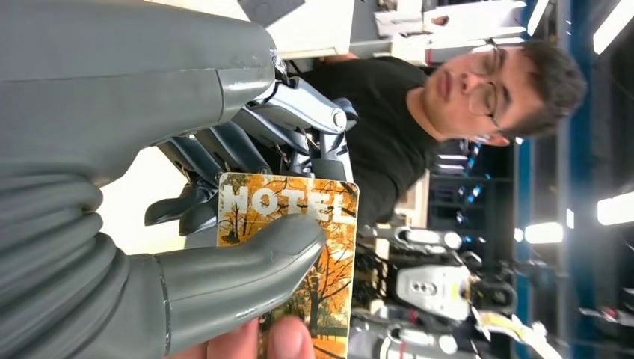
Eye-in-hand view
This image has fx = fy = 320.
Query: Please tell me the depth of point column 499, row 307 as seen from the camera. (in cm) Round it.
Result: 169 cm
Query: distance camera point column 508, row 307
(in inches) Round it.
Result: 67 in
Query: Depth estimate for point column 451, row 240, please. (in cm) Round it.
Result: 183 cm
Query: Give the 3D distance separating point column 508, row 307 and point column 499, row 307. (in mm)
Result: 43 mm
